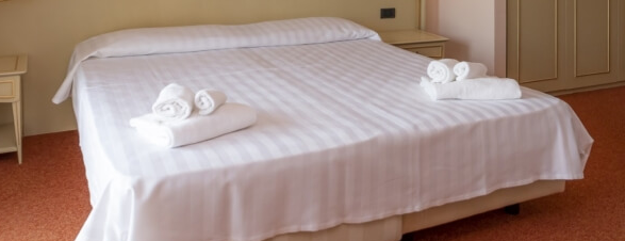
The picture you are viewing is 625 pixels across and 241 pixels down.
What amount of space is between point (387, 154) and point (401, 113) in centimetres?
28

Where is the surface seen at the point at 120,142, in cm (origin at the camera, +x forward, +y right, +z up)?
(249, -58, -7)

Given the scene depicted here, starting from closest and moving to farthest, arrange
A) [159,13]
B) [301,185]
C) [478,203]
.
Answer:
[301,185] < [478,203] < [159,13]

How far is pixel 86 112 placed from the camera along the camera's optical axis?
3038 millimetres

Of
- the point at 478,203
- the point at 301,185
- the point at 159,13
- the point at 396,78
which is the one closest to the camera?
the point at 301,185

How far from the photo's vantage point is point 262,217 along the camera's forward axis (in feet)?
7.74

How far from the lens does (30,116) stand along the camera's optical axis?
4.51 metres

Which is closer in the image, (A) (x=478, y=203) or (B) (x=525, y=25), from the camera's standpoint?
(A) (x=478, y=203)

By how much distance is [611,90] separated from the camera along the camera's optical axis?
5592 mm

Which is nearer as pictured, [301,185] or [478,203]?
[301,185]

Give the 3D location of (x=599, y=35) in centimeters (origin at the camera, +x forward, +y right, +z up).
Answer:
(554, 197, 58)

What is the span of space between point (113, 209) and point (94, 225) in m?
0.08

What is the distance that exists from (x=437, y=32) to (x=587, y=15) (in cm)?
102

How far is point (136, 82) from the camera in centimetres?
347

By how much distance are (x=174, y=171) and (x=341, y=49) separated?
7.32ft

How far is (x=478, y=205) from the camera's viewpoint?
287cm

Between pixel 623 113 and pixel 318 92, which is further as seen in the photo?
pixel 623 113

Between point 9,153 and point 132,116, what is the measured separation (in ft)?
5.38

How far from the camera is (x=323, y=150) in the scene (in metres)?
2.46

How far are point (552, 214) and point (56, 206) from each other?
199 centimetres

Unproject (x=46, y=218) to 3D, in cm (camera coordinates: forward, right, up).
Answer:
(325, -105, -38)

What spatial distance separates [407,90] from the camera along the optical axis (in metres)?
3.21

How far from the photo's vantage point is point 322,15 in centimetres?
508
